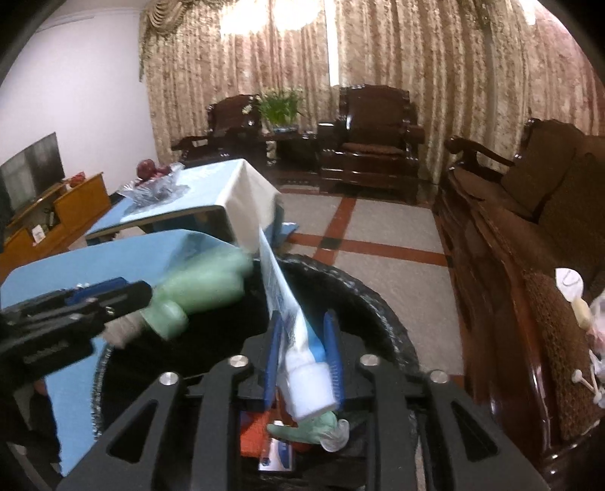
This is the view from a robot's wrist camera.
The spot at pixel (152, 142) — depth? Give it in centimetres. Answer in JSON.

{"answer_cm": 296.4}

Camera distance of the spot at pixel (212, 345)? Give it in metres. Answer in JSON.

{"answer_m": 0.319}

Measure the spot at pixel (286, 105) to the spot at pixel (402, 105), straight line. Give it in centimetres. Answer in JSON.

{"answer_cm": 110.8}

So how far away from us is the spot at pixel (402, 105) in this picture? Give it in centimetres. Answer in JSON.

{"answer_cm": 171.7}

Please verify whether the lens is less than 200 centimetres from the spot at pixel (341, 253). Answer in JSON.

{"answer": true}

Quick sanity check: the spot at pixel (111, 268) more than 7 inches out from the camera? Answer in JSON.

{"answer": true}

